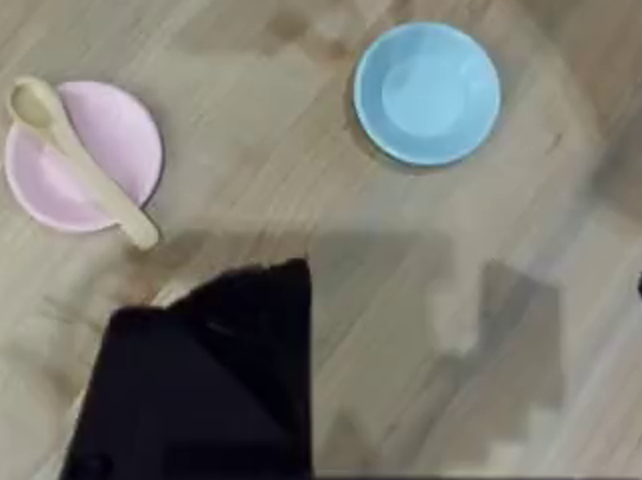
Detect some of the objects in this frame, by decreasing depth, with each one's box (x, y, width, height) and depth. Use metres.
1. blue bowl: [354, 22, 146, 144], 0.398 m
2. pink plate: [6, 82, 158, 152], 0.382 m
3. wooden spoon: [8, 76, 152, 174], 0.373 m

